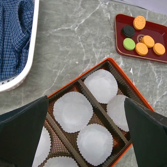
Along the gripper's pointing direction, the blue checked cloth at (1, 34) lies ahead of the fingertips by 8in.
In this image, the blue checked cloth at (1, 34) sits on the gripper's left.
